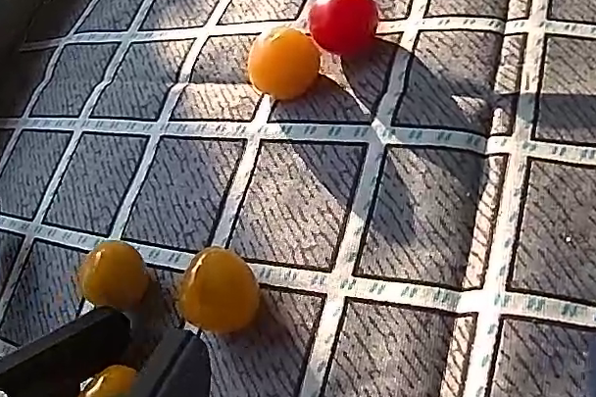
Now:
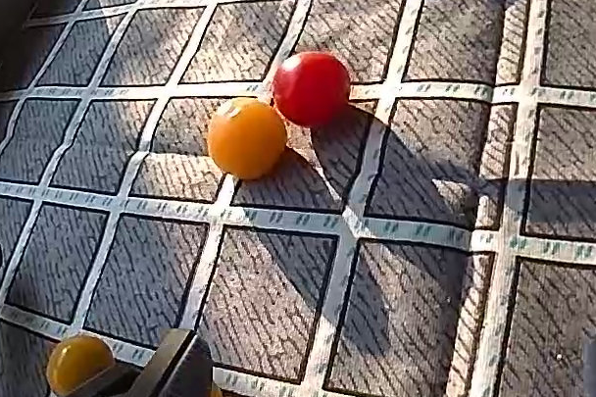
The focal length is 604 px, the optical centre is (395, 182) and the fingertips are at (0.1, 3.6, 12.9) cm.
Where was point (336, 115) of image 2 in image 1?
[365, 45]
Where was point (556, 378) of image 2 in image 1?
[566, 258]
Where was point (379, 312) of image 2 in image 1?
[405, 206]
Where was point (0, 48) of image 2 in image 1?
[37, 4]
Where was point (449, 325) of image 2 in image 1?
[468, 216]
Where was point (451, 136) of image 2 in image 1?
[469, 59]
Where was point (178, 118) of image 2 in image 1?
[217, 52]
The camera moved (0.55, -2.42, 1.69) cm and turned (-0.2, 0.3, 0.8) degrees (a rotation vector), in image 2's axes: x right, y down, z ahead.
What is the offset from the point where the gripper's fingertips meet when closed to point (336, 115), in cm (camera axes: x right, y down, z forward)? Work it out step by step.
In image 1: (365, 45)
Lens distortion: small
Without the rotation = (365, 45) rotated by (0.2, -0.3, -0.8) degrees = (360, 43)
Parallax in y = 43 − 115 = -72 px
Pixels from centre = 43 − 182 = -139 px
Depth = (focal length × move down − pixels from centre × move ahead) / parallax = (604 × (-2.42) − (-139) × 1.69) / (-72) = (-1461.68 − (-234.91)) / (-72) = -1226.77 / (-72) = 17.0 cm
Right of the camera = (x − centre x) × depth / focal length = (336 − 395) × 17.0 / 604 = -1.7 cm
Down from the camera = (y − centre y) × depth / focal length = (115 − 182) × 17.0 / 604 = -1.9 cm
From the fingertips = (right, down, depth) − fingertips = (-1.7, -1.9, 17.0) − (0.1, 3.6, 12.9) = (-1.8, -5.5, 4.1) cm
If I closed now, would that point be between the fingertips? no
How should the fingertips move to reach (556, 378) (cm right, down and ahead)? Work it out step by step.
In image 1: (566, 258)
Lens distortion: large, but it mostly cancels out here
Without the rotation = (566, 258) rotated by (0.2, -0.3, -0.8) degrees = (564, 253)
Parallax in y = 253 − 378 = -125 px
Pixels from centre = 253 − 182 = 71 px
Depth = (focal length × move down − pixels from centre × move ahead) / parallax = (604 × (-2.42) − 71 × 1.69) / (-125) = (-1461.68 − 119.99) / (-125) = -1581.67 / (-125) = 12.7 cm
Right of the camera ≈ 3.6 cm
Down from the camera ≈ 4.4 cm
From the fingertips = (right, down, depth) − fingertips = (3.6, 4.4, 12.7) − (0.1, 3.6, 12.9) = (3.5, 0.8, -0.2) cm
If I closed now, would that point be between the fingertips? maybe
